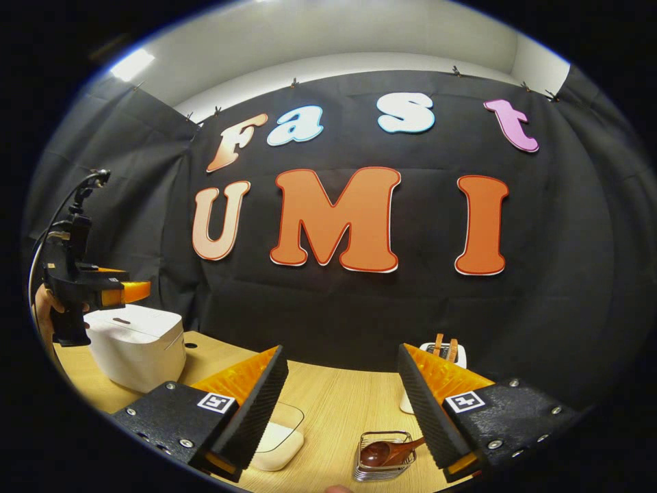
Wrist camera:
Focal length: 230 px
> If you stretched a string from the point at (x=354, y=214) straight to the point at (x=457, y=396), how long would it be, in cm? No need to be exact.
52 centimeters
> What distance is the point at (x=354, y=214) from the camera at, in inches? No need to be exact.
22 inches
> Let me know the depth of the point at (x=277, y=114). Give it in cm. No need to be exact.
70 centimeters
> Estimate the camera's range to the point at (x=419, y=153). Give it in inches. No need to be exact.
20 inches
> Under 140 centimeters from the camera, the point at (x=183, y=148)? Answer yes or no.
Yes
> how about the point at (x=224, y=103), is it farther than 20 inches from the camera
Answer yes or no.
Yes
